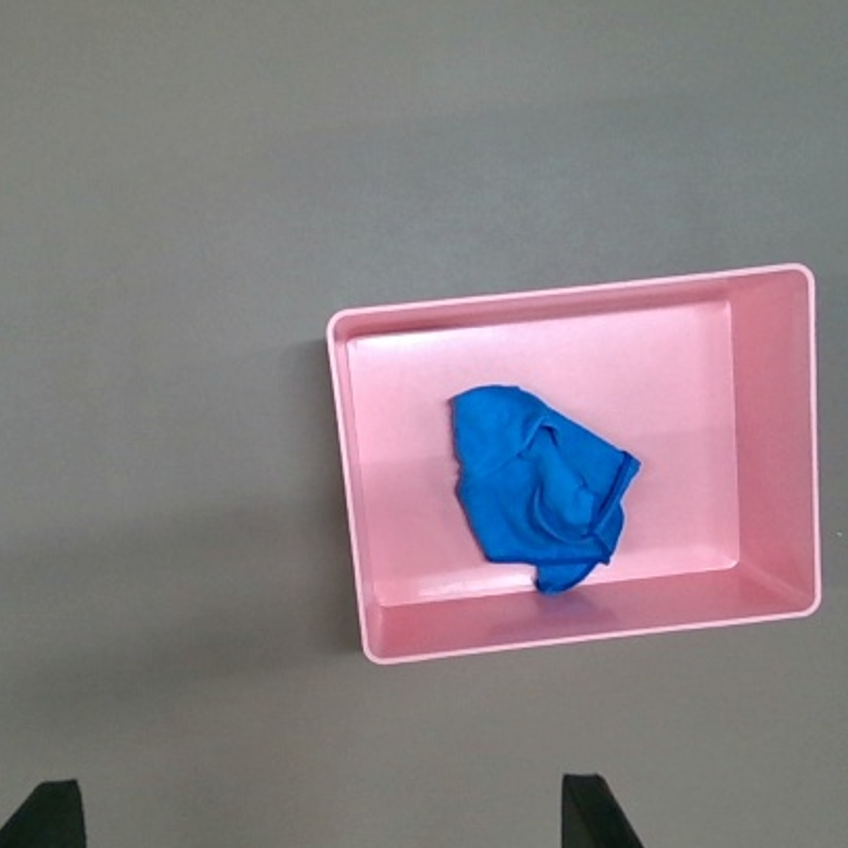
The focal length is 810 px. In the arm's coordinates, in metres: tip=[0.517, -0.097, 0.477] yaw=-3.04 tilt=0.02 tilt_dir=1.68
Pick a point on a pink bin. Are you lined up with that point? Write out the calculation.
Pink bin: at (354, 498)
Going straight down, the gripper lands at: (356, 500)
Offset right in the image ≈ -0.002 m
Offset up in the image ≈ 0.000 m
Image right, in the arm's axes = (cos(yaw), sin(yaw)) = (cos(-3.04), sin(-3.04)) = (-0.995, -0.101)
Image up, in the arm's axes = (-sin(yaw), cos(yaw)) = (0.101, -0.995)
Move = offset right × image right + offset up × image up = -0.002 × (-0.995, -0.101) + 0.000 × (0.101, -0.995) = (0.002, 0.000) m
New position = tip + move = (0.517, -0.097) + (0.002, 0.000) = (0.519, -0.097) m
Distance to move = √(0.002² + 0.000²) = 0.002 m
Lined up (within 0.02 m)? 0.002 < 0.02, so yes
